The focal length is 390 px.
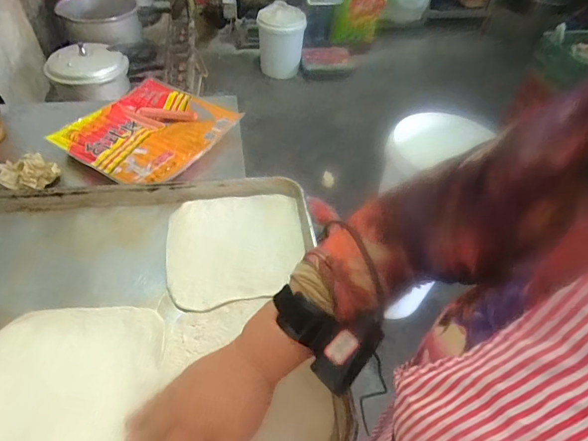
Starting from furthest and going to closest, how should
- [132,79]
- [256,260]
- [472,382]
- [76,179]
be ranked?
[132,79] > [76,179] > [256,260] > [472,382]

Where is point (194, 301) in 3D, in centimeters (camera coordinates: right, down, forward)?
(-12.6, 10.3, 49.4)

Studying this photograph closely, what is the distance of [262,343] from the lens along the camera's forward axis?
35.6 centimetres

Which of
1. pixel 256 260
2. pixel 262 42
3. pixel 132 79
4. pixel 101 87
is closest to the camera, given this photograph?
pixel 256 260

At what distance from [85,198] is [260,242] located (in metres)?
0.28

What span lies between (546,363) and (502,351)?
0.02m

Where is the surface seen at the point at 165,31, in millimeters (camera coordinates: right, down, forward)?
(-672, -986, 2033)

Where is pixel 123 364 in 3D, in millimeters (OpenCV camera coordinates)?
(-188, 159, 431)

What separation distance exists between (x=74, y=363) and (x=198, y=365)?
15.3cm

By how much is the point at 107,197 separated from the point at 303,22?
7.718ft

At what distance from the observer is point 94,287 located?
0.50 metres

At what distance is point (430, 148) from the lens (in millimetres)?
1210

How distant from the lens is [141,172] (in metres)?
0.71

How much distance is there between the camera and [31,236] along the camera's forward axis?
540 mm

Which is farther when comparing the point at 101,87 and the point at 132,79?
the point at 132,79

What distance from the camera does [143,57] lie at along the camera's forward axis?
164.4 cm

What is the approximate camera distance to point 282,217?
595mm

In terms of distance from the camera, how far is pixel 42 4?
1.71 metres

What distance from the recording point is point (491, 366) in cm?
20.1

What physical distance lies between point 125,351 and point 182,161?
396mm

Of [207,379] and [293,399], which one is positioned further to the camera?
[293,399]

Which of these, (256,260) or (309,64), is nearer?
(256,260)

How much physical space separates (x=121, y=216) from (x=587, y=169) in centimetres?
56.8
